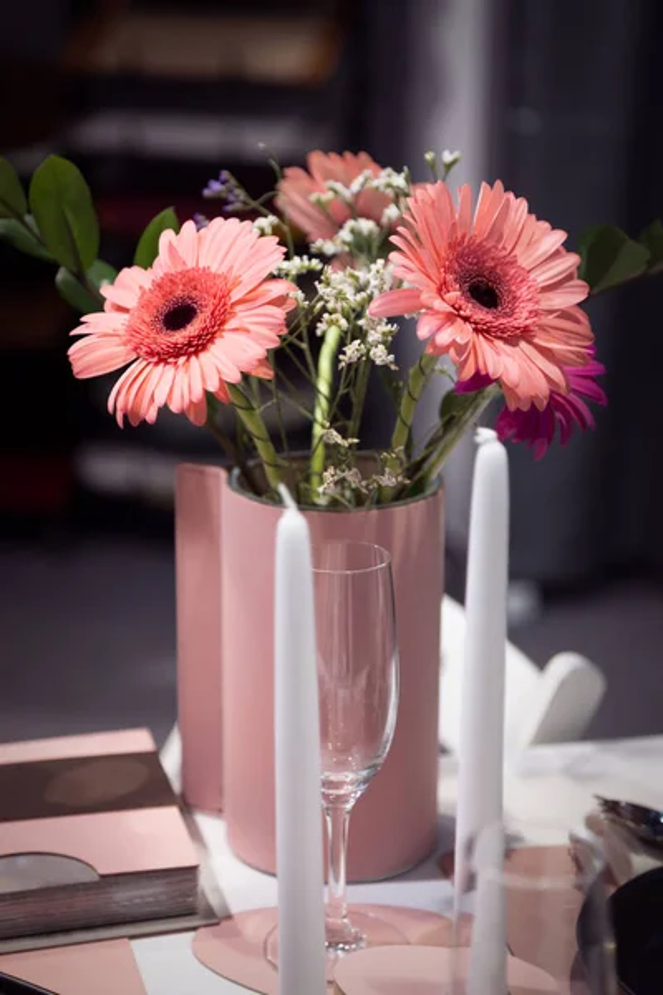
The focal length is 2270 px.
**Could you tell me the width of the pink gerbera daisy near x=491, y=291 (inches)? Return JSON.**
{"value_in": 4.5}

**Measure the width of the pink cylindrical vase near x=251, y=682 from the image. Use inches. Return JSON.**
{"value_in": 4.3}

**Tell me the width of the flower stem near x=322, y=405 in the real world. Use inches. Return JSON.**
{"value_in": 0.3}

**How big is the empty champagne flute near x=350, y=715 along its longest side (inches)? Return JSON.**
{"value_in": 7.7}

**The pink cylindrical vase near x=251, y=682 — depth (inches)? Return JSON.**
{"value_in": 45.6}

